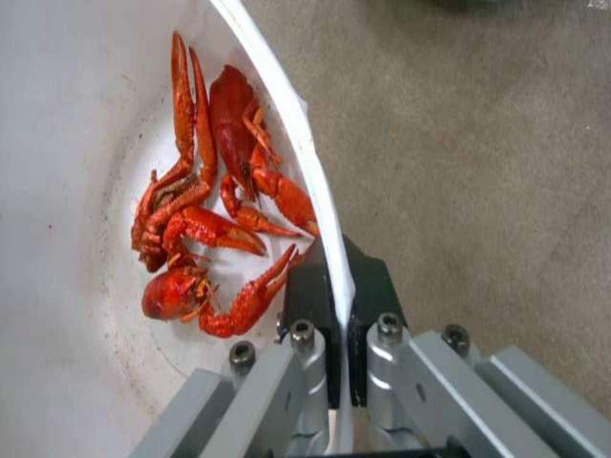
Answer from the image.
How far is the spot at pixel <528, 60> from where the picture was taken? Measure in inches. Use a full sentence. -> The spot at pixel <528, 60> is at a depth of 22.8in.
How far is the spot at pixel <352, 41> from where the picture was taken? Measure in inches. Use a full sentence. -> The spot at pixel <352, 41> is at a depth of 28.6in.
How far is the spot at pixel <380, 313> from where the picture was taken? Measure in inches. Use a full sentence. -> The spot at pixel <380, 313> is at a depth of 3.9in.
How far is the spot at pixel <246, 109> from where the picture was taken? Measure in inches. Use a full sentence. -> The spot at pixel <246, 109> is at a depth of 6.9in.
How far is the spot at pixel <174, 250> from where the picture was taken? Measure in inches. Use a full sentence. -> The spot at pixel <174, 250> is at a depth of 7.6in.
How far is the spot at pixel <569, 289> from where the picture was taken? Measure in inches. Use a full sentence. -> The spot at pixel <569, 289> is at a depth of 23.6in.
